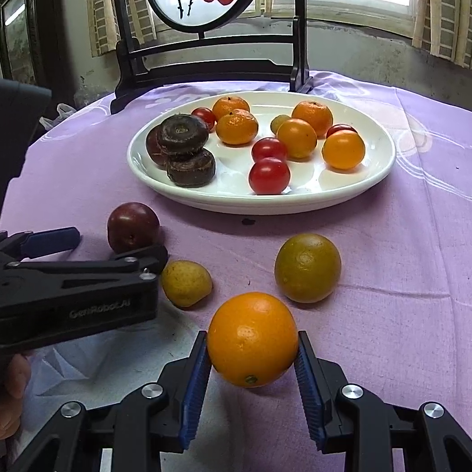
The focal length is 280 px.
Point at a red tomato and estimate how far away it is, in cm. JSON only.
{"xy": [270, 173], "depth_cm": 18.9}
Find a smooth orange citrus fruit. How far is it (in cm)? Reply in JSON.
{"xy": [252, 328], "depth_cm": 9.9}
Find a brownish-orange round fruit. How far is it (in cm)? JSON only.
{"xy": [308, 110], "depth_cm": 25.4}
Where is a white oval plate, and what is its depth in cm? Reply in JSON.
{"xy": [238, 198], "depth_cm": 16.3}
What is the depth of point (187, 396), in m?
0.076
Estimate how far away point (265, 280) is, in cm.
17.0
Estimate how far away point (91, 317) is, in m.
0.099
